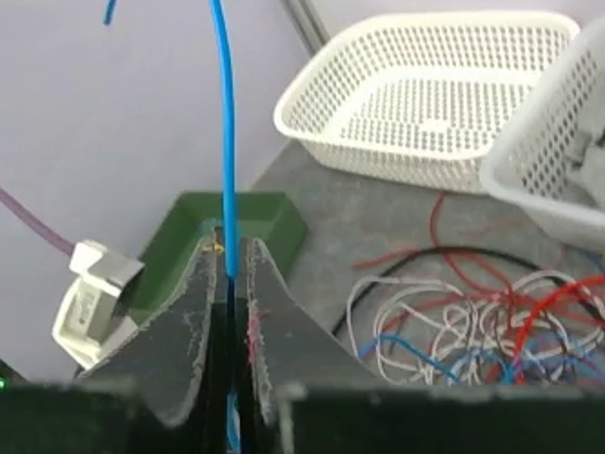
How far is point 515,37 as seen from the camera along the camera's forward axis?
0.852 meters

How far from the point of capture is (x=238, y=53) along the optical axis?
1.006 meters

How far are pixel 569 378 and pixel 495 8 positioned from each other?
458 mm

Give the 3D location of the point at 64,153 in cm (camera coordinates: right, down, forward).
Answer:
(-29.5, -9.0, 85.4)

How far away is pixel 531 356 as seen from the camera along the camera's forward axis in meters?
0.632

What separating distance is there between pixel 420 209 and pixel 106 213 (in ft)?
1.315

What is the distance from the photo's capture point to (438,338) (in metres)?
0.690

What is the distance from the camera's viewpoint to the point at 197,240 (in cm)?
95.5

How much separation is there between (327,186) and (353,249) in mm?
124

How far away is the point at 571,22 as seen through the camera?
780 mm

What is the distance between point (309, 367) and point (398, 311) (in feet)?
2.167

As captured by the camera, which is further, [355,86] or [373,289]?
[355,86]

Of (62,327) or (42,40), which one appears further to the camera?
(42,40)

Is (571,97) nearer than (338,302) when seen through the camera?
Yes

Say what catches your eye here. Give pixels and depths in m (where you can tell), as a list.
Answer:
- empty white basket [429,97]: 0.938 m
- green tray [247,227]

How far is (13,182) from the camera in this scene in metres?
0.818

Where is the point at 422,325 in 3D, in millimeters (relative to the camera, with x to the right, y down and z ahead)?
(114, 94, 711)

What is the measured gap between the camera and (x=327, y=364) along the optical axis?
8.4cm
